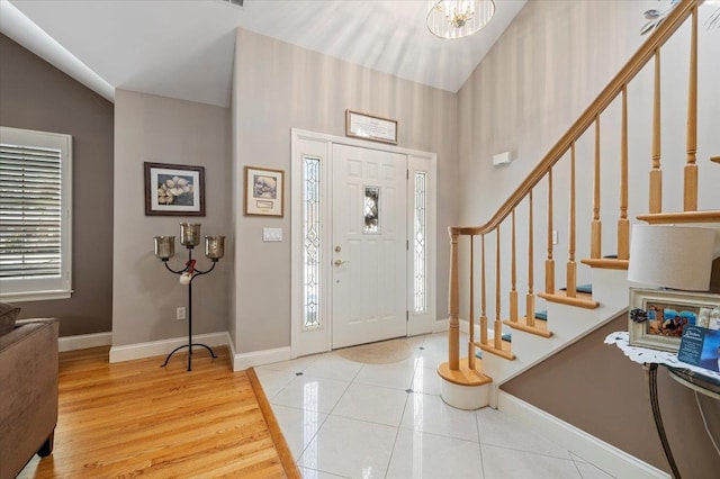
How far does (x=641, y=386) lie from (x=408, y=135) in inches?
116

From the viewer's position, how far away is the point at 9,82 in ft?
9.89

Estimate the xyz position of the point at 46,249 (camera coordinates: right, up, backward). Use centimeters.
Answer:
(-312, -10, -313)

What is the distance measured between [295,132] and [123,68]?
1622mm

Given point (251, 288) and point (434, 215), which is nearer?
point (251, 288)

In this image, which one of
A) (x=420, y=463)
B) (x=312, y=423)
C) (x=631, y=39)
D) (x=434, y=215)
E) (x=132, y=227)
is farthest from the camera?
(x=434, y=215)

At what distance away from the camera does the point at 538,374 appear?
1.91 m

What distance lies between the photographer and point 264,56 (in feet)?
9.32

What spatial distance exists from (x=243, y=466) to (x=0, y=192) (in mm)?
3491

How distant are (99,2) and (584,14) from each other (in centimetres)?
396

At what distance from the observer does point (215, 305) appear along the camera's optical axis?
3.43 meters

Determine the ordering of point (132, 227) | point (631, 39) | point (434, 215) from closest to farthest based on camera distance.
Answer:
point (631, 39) < point (132, 227) < point (434, 215)

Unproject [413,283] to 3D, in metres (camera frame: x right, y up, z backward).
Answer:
(0.62, -0.52, -3.68)

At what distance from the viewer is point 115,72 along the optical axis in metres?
2.87

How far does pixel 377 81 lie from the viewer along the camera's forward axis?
3420 millimetres

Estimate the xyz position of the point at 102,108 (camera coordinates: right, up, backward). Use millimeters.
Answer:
(-2740, 1397, -3355)

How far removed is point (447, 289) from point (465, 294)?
218 mm

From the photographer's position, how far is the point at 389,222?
3.51 m

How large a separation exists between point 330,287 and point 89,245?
2578 mm

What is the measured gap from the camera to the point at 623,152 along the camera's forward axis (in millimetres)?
1523

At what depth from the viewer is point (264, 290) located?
9.41 feet

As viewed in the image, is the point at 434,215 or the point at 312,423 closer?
the point at 312,423
